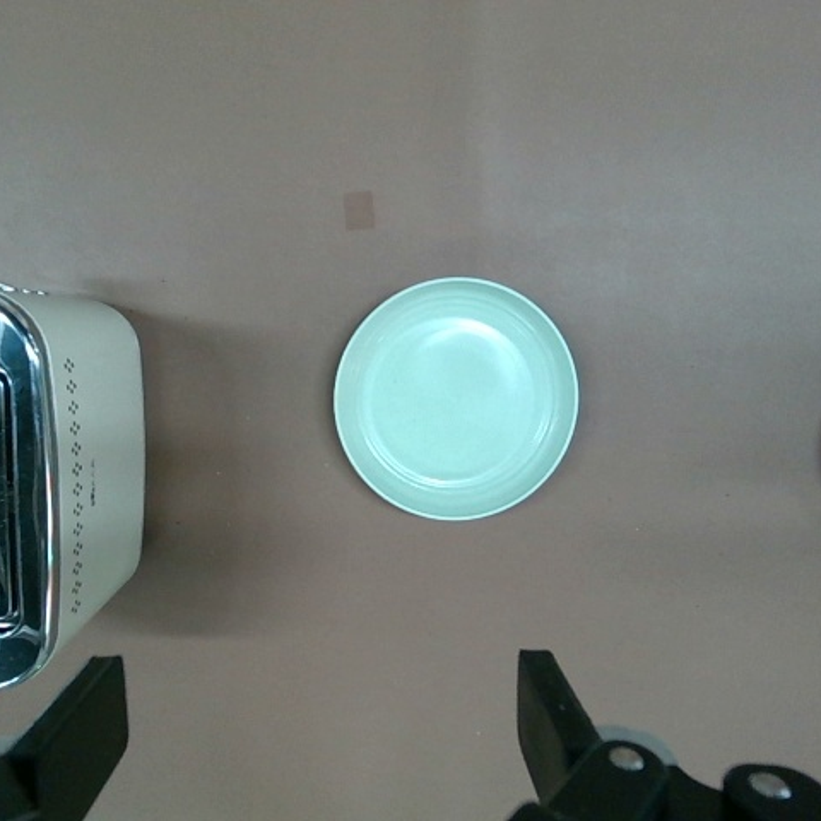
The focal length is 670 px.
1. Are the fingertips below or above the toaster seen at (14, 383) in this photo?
The fingertips appear below the toaster seen at (14, 383) in the photo.
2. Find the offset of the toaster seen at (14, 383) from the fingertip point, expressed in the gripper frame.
Measured from the fingertips in the gripper frame, the toaster seen at (14, 383) lies 193mm left, 63mm up and 220mm forward.
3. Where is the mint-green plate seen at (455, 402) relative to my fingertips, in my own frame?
Your fingertips get to the mint-green plate seen at (455, 402) if you move the hand 83mm right, 40mm up and 396mm forward.
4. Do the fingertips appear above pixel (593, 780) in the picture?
Yes.
